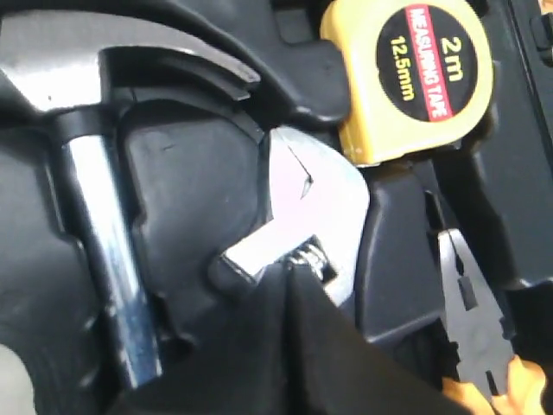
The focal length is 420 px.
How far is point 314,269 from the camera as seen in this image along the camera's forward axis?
4.81 inches

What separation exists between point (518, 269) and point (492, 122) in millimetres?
51

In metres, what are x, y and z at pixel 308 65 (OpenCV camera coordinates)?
(0.009, -0.037, 0.124)

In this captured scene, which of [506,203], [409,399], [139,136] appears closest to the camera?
[409,399]

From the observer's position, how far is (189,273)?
0.359 ft

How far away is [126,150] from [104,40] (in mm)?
26

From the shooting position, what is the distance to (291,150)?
124 millimetres

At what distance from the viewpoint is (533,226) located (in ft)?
0.496

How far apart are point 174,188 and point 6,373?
0.054 m

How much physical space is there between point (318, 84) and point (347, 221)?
0.136 feet

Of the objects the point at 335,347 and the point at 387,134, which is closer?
the point at 335,347

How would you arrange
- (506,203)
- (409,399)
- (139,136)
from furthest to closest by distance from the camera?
1. (506,203)
2. (139,136)
3. (409,399)

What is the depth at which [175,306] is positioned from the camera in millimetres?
107

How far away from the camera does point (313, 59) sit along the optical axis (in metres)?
0.125

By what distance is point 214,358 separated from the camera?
2.72 inches

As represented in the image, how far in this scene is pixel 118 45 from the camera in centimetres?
10.3

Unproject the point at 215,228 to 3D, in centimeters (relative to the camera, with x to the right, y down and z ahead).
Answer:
(-1.6, 1.0, 11.3)

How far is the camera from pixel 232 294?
0.113m

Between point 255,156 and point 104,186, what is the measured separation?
1.61 inches

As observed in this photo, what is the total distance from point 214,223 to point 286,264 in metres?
0.023

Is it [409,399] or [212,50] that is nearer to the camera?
[409,399]

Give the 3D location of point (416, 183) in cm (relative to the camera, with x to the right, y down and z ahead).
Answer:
(4.5, -0.2, 13.9)
